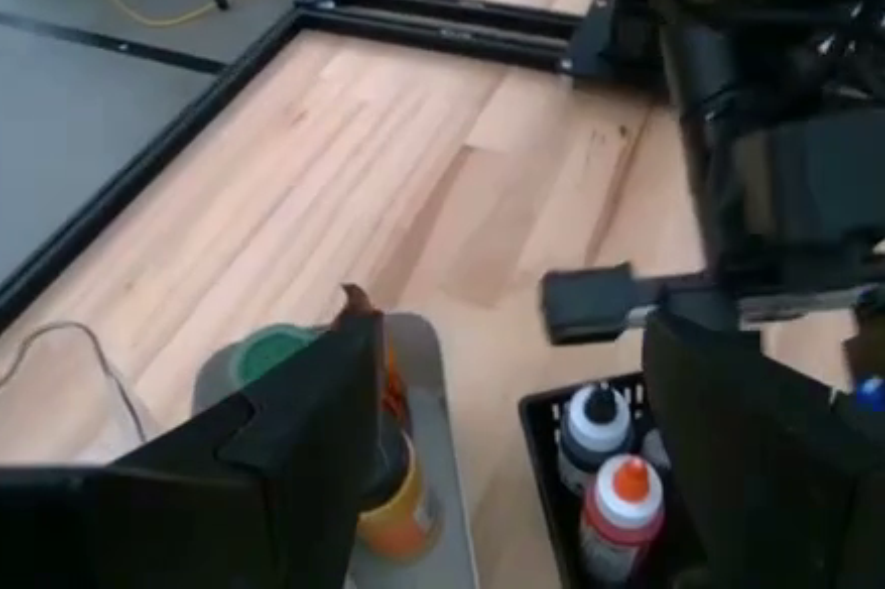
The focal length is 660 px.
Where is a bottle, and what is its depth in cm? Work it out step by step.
Location: (621, 519)
Opposite edges: (586, 501), (654, 540)
Size in the image = √((654 - 586)² + (540 - 501)²) = 78 px
Real size ≈ 3.5 cm
Distance = focal length × real size / size in the image = 660 × 3.5 / 78 = 29.6 cm
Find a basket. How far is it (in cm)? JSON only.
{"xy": [676, 555], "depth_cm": 32.3}
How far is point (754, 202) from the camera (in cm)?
20.2
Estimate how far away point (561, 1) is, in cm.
70.2
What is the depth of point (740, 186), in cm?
21.4
